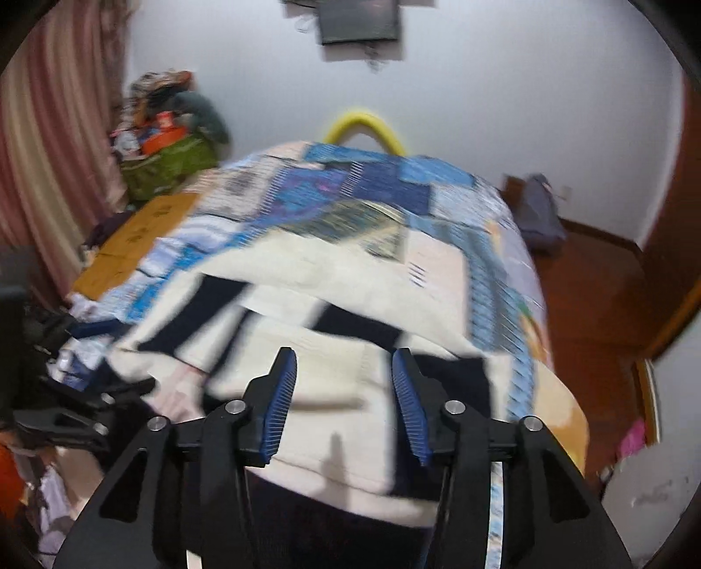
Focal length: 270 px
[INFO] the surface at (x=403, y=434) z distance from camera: 199 mm.
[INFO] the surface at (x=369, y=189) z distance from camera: 613 mm.
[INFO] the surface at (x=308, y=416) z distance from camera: 217 mm.
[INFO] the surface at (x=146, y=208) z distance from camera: 805 mm.
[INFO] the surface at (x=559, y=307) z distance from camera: 932 mm.
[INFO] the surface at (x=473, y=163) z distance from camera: 1253 mm.
